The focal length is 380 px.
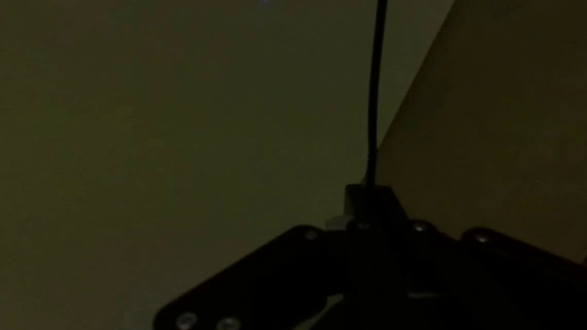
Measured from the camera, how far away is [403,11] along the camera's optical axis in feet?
0.583

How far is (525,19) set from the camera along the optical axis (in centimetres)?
17.8

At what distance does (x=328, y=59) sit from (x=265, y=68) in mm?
32

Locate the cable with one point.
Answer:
(375, 85)

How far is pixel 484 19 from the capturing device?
0.178 m

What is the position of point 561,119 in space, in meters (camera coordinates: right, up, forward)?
(0.142, 0.024, 0.196)

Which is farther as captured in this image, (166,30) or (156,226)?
(156,226)

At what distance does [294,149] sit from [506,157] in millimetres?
117

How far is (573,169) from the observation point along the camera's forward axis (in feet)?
0.674

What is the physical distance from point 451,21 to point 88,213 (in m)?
0.221

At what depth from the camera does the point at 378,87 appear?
19.0 centimetres

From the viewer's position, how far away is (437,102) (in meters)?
0.194

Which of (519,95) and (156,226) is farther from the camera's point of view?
(156,226)

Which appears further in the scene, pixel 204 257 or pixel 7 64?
pixel 204 257

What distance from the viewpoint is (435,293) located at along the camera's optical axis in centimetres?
9.8

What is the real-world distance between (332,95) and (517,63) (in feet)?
0.308

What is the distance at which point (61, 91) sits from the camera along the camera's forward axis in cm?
19.5

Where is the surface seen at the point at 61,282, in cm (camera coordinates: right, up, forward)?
(-14.5, -7.4, 24.0)
